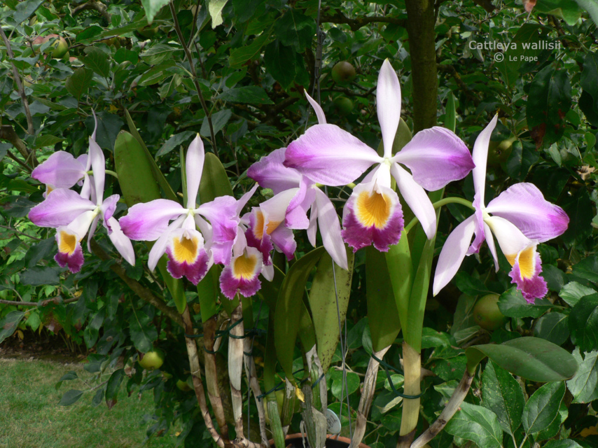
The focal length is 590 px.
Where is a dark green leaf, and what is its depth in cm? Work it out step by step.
Position in the image: (328, 304)
Opposite edges: (322, 370), (347, 250)
Span in the image = √((347 − 322)² + (370 − 250)²) = 123 px
Physical span ≈ 12.6 cm
Distance = focal length × physical span ÷ span in the image = 590 × 12.6 ÷ 123 = 60.4 cm
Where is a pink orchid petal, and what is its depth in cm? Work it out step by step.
Position in the image: (389, 104)
Opposite edges: (388, 59), (389, 157)
Span in the image = √((389 − 388)² + (157 − 59)²) = 98 px
Physical span ≈ 8.2 cm
Distance = focal length × physical span ÷ span in the image = 590 × 8.2 ÷ 98 = 49.4 cm
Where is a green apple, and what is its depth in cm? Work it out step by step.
Position in the image: (489, 312)
Opposite edges: (484, 296), (493, 330)
Span in the image = √((493 − 484)² + (330 − 296)²) = 35 px
Physical span ≈ 4.9 cm
Distance = focal length × physical span ÷ span in the image = 590 × 4.9 ÷ 35 = 82.6 cm
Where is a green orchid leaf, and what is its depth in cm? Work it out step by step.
Position in the image: (139, 193)
Opposite edges: (121, 132), (182, 311)
Span in the image = √((182 − 121)² + (311 − 132)²) = 189 px
Physical span ≈ 19.1 cm
Distance = focal length × physical span ÷ span in the image = 590 × 19.1 ÷ 189 = 59.6 cm
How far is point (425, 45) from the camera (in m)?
0.76
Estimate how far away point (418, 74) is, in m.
0.79
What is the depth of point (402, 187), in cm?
48.6
